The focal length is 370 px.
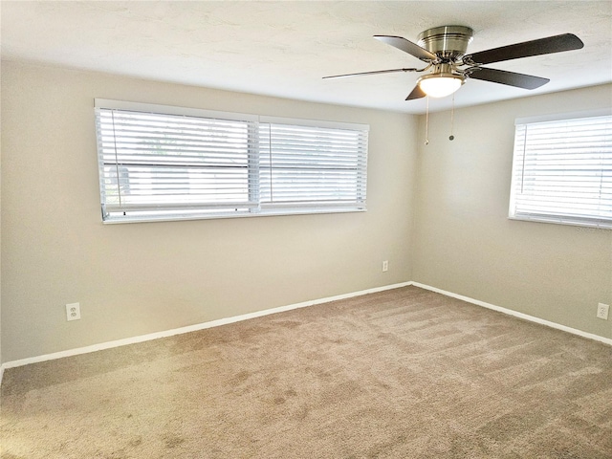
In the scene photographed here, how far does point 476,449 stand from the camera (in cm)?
189

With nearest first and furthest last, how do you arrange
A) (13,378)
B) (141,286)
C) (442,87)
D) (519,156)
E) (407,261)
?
(442,87) → (13,378) → (141,286) → (519,156) → (407,261)

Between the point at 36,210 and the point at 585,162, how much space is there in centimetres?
439

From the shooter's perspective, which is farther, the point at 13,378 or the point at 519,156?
the point at 519,156

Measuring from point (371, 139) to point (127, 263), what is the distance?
2853 mm

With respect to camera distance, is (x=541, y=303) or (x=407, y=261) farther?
(x=407, y=261)

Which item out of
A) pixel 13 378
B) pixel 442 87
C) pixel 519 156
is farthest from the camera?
pixel 519 156

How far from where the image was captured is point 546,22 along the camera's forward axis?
69.4 inches

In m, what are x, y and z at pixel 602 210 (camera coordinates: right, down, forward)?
(2.49, -0.16, 3.08)

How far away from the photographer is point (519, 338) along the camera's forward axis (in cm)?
321

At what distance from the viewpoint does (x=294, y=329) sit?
338 centimetres

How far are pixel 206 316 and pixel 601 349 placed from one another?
11.1 feet

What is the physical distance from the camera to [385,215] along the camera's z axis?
4508 millimetres

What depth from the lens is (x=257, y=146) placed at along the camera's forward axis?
11.5 feet

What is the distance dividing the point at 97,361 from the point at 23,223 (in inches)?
44.8

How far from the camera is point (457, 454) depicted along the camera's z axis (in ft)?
6.07

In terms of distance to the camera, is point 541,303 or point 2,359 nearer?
point 2,359

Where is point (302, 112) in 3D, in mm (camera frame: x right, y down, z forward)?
(-34, -1187, 3725)

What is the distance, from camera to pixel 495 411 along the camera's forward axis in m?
2.19

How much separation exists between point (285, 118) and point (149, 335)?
7.71ft

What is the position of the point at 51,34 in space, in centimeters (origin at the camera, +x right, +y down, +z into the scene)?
(-136, -104, 196)

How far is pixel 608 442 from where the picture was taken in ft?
6.36

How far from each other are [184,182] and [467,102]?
2.91 m
